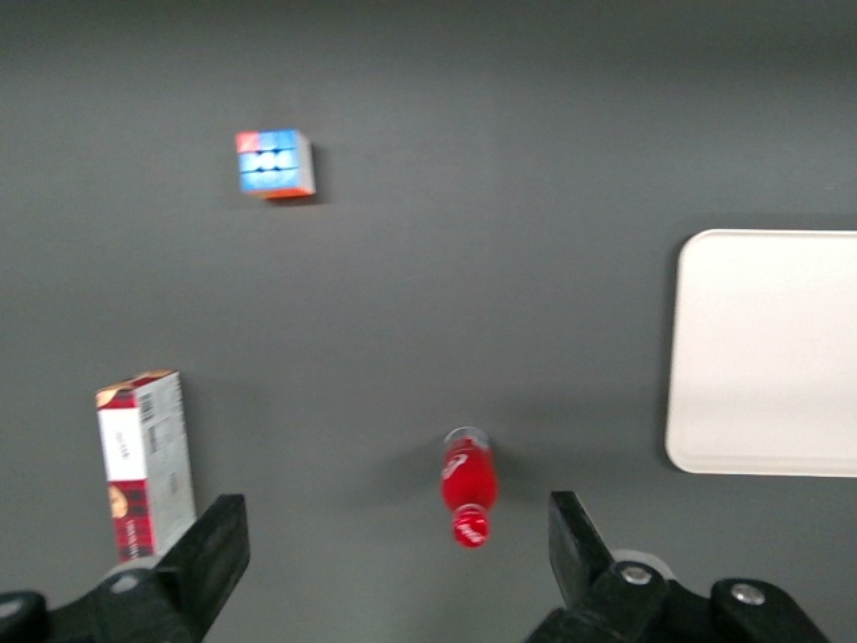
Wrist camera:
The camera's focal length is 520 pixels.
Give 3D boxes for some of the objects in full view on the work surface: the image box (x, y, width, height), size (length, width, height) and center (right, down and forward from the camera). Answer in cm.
red bottle: [441, 426, 57, 122], [4.8, 3.7, 19.2], [3.8, 14.1, 48.6] cm
rubik's cube: [236, 129, 80, 69], [6.5, 6.4, 5.0], [-15.1, -15.6, 53.1] cm

